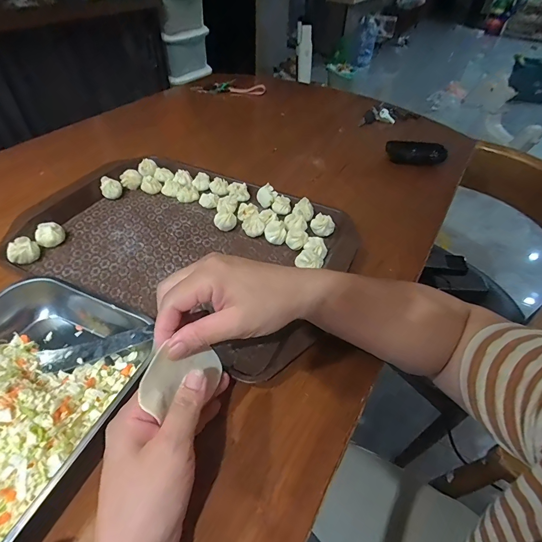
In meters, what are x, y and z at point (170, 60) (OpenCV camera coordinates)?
(-0.524, -1.098, 1.729)

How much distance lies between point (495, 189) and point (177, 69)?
1.645 m

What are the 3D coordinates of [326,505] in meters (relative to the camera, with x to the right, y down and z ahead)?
(0.086, 0.365, 0.517)

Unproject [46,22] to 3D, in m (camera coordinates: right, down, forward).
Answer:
(-0.826, -0.916, 1.221)

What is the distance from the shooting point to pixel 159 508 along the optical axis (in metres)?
0.189

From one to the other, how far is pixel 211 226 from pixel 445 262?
2.505ft

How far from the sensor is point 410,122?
0.832 meters

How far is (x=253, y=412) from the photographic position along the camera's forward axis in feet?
0.991

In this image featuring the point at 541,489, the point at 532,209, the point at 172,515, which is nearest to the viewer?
the point at 172,515

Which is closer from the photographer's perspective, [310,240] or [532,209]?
[310,240]

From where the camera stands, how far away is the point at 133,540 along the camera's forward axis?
0.178m

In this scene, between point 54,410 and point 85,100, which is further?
point 85,100

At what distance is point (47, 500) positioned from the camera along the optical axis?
24.2cm

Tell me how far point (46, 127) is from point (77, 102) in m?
0.182

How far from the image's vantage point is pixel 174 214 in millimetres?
493

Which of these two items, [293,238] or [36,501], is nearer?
[36,501]

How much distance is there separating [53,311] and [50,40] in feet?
4.640

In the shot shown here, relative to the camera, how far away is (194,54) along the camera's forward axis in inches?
72.14

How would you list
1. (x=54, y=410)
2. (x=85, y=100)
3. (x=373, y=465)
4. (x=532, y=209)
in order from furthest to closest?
(x=85, y=100)
(x=532, y=209)
(x=373, y=465)
(x=54, y=410)

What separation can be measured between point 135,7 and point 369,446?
1.991 metres

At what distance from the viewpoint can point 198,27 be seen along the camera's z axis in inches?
70.81

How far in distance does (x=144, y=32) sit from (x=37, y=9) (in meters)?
0.432

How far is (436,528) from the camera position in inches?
17.84
